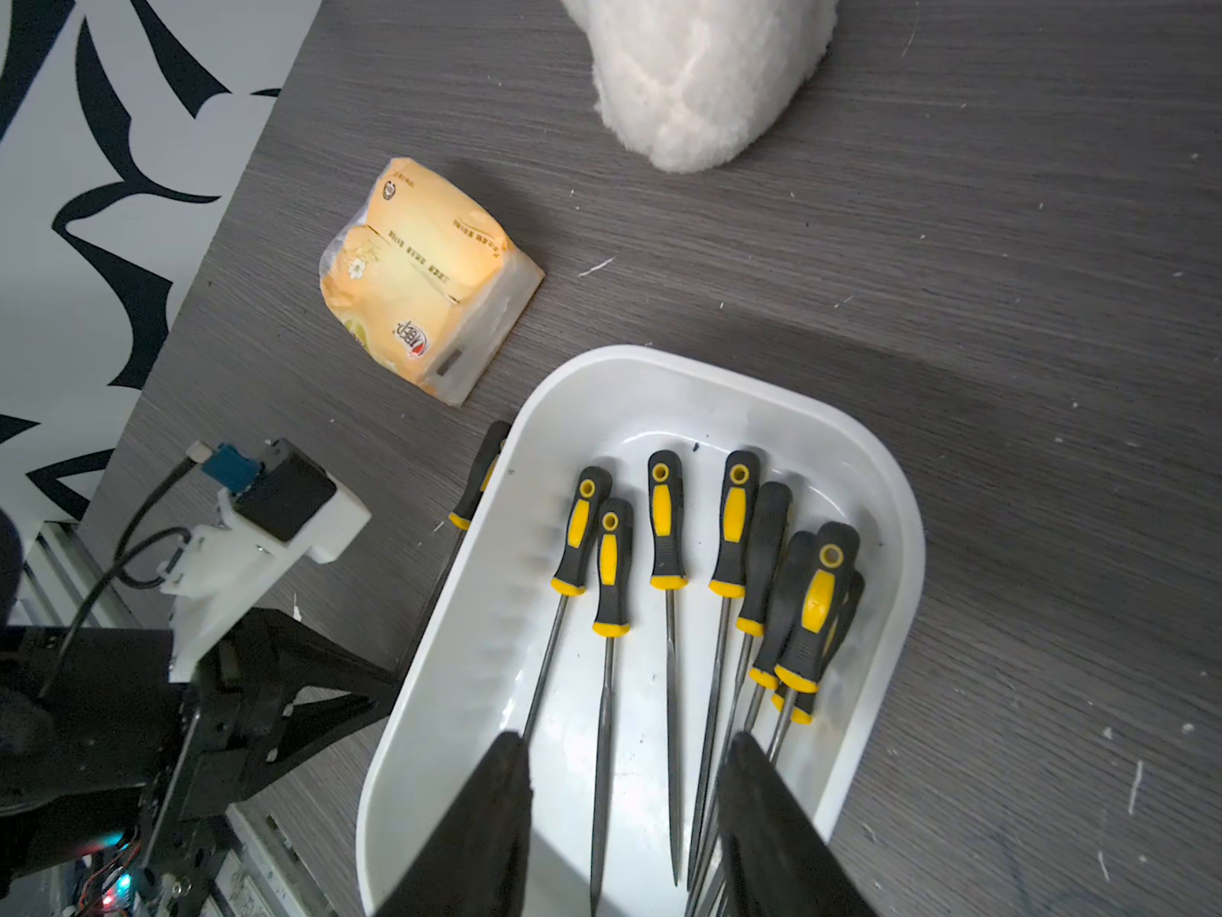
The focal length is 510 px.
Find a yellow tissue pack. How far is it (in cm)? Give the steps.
Location: (418, 279)
Opposite edges: (372, 356), (481, 207)
Apparent size = √((481 - 372)² + (356 - 207)²) = 185 px
Actual size ≈ 10.4 cm
Distance from the camera = focal length · actual size / apparent size = 510 · 10.4 / 185 = 28.7 cm
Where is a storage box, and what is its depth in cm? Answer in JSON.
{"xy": [903, 571], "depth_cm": 15.5}
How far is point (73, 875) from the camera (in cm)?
37.0
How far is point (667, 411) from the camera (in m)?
0.24
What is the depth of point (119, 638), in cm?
21.5
